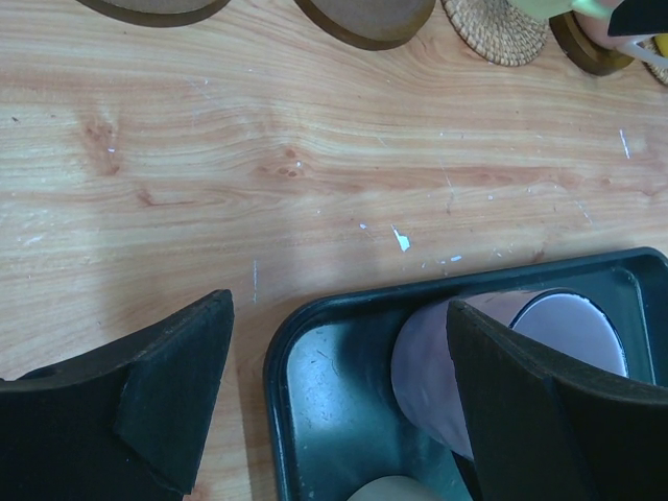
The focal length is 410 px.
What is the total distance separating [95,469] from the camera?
2.73 inches

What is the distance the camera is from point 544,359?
89 millimetres

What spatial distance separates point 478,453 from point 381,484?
131 mm

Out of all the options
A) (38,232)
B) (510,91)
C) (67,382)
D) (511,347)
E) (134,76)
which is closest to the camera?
(67,382)

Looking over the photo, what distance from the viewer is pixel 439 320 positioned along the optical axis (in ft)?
0.69

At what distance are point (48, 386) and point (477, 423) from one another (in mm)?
102

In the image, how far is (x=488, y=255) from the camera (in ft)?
0.91

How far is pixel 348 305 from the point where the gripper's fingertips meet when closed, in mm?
57

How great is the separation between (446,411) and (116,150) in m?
0.20

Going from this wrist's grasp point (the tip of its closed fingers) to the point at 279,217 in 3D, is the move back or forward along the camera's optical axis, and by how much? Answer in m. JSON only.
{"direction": "forward", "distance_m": 0.070}

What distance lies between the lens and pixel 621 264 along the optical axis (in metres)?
0.32

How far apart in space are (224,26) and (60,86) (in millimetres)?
87

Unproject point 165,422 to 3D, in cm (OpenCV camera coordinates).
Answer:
(-4.1, 3.9, 9.4)

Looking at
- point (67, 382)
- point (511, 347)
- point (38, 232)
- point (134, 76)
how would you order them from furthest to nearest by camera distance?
point (134, 76), point (38, 232), point (511, 347), point (67, 382)

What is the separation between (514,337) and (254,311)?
0.14 metres

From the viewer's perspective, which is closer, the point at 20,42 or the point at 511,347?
the point at 511,347

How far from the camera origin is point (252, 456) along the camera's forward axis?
202mm

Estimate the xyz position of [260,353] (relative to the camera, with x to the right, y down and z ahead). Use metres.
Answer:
(-0.041, 0.051, 0.208)

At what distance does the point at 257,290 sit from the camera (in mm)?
211

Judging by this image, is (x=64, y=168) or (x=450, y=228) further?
(x=450, y=228)

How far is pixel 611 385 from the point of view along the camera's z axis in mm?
72

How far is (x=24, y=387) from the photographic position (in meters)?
0.06

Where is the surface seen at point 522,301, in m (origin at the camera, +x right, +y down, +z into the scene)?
(0.078, 0.020, 0.174)

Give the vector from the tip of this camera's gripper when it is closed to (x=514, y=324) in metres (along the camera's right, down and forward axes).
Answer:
(0.072, 0.010, 0.017)

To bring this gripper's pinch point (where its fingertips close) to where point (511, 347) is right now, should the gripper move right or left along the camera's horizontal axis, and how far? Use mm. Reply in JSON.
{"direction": "right", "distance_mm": 42}

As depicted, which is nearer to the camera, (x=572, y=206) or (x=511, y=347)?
(x=511, y=347)

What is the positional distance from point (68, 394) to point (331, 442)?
0.18 m
